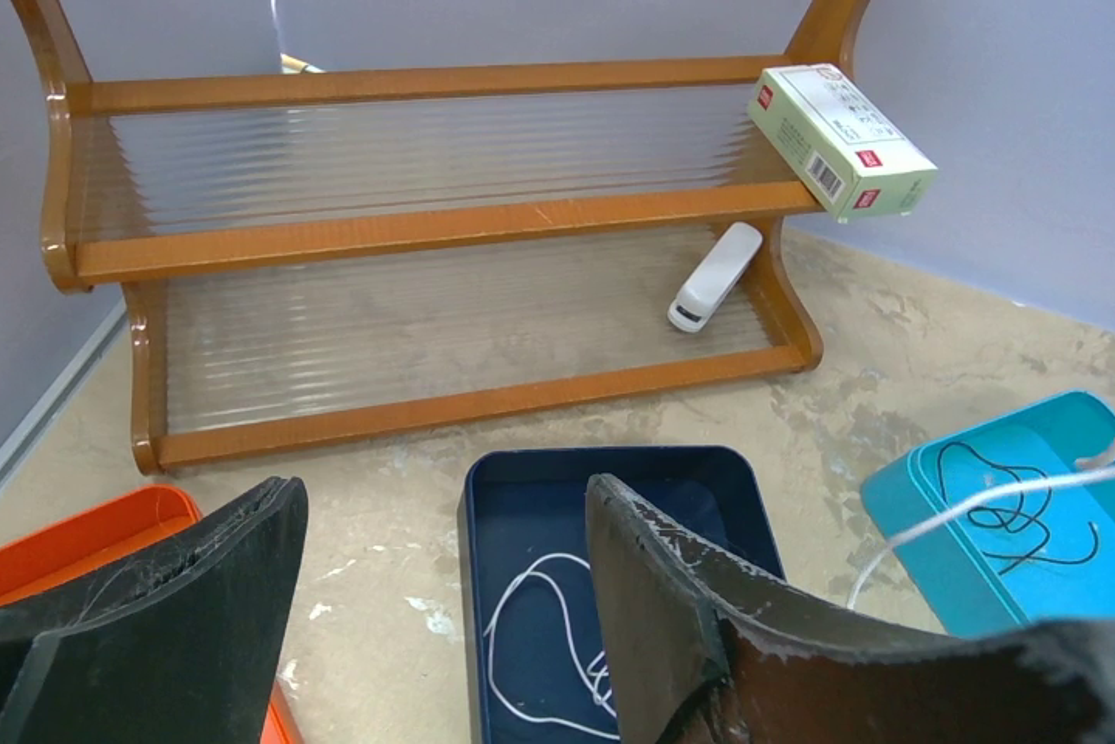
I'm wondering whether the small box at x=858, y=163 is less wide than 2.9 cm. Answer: No
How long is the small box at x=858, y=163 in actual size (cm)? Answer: 12.3 cm
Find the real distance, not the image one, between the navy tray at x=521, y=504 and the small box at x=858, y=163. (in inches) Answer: 11.3 in
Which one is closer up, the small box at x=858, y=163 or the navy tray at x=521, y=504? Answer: The small box
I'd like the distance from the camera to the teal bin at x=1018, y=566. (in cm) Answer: 46.7 cm
